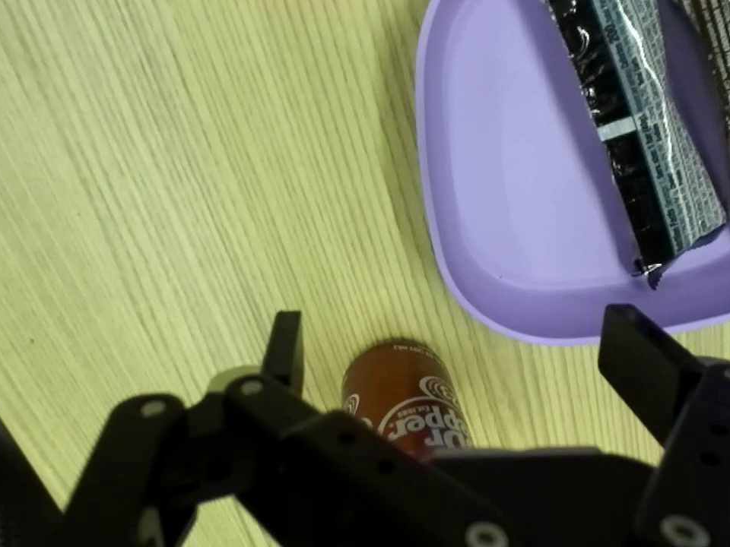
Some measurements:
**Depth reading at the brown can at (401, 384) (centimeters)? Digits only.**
24.6

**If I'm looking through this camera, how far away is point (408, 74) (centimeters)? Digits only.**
23.7

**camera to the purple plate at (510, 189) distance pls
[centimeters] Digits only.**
25.6

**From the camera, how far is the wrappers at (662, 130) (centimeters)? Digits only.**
22.2

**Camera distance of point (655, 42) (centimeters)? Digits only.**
21.1

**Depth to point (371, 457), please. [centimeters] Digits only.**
8.5

